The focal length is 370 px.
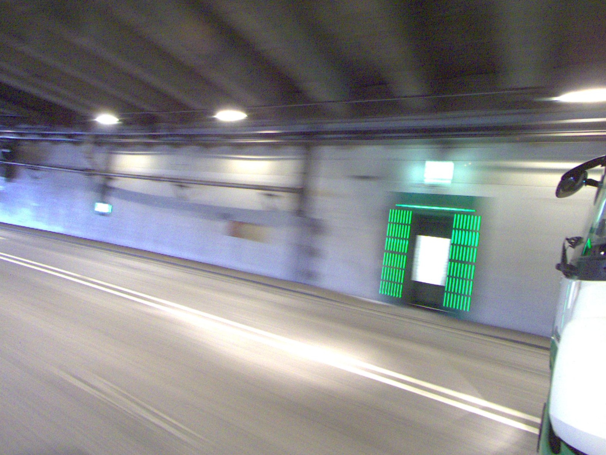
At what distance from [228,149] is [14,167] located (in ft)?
42.3

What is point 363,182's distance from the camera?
10019mm

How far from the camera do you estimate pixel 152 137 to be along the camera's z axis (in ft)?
48.1

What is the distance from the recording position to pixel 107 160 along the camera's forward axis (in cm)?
1609

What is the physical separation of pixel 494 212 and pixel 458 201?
812 millimetres

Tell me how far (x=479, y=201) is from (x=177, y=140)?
1076 cm

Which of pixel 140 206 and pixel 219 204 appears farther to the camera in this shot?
pixel 140 206

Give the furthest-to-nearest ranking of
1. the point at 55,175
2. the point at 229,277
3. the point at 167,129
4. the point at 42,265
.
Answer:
the point at 55,175, the point at 167,129, the point at 229,277, the point at 42,265

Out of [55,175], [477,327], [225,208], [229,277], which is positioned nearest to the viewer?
[477,327]

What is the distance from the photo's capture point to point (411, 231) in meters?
9.61

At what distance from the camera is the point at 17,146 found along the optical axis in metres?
19.0

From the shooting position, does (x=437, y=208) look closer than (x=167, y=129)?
Yes

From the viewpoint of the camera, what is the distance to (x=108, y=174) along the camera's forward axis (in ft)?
50.2

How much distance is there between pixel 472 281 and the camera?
8.24 m

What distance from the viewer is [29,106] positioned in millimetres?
16252

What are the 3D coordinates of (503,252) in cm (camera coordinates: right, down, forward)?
(442, 53, 798)

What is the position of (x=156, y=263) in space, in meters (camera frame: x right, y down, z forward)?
(-4.46, 1.06, 11.70)

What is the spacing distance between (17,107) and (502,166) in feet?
61.4

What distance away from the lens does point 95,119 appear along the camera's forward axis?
46.9 feet

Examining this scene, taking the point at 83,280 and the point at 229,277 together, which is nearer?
the point at 83,280

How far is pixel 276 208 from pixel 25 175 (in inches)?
561

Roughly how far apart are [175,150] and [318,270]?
742 centimetres

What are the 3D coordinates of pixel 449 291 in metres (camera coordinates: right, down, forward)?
(3.78, 1.59, 9.37)
